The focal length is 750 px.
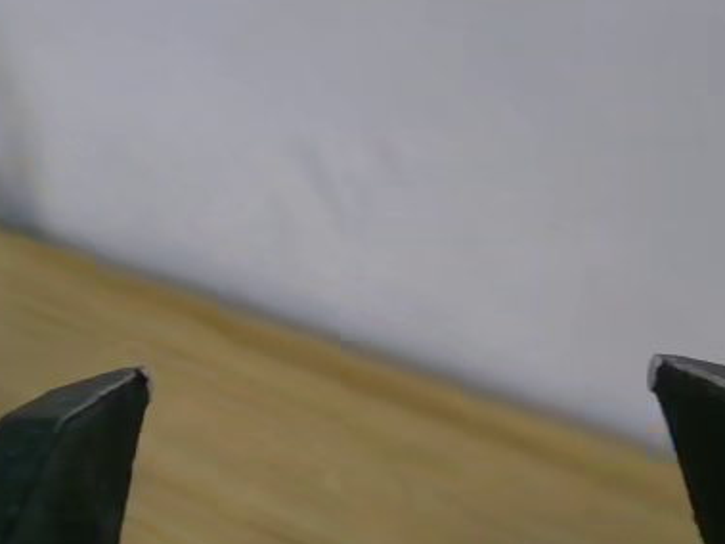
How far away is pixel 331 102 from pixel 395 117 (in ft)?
0.056

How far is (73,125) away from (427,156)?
122mm

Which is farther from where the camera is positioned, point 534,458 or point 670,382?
point 534,458

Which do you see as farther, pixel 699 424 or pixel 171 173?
pixel 171 173

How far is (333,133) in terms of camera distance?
0.636 ft

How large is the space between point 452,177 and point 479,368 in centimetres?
6.4

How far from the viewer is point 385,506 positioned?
192 mm

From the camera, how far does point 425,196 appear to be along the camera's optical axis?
0.634 ft

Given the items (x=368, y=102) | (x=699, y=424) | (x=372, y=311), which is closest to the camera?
(x=699, y=424)

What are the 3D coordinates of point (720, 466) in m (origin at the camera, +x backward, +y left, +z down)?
(-0.086, -0.041, 0.022)

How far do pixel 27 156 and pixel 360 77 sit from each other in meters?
0.141

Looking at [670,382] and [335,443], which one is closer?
[670,382]

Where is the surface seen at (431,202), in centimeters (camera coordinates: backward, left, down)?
(-19.4, -1.8, -1.7)

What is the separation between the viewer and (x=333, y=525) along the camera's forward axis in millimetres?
187

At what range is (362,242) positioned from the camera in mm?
213

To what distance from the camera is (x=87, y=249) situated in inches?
10.97

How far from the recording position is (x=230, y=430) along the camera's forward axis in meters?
0.208

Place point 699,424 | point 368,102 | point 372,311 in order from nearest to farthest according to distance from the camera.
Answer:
point 699,424
point 368,102
point 372,311

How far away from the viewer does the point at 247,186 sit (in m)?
0.220

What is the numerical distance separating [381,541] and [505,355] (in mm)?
64

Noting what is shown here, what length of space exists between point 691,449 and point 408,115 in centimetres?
11.1

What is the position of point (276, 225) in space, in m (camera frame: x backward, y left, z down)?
(-0.225, 0.026, -0.014)

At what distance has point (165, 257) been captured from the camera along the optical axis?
259mm
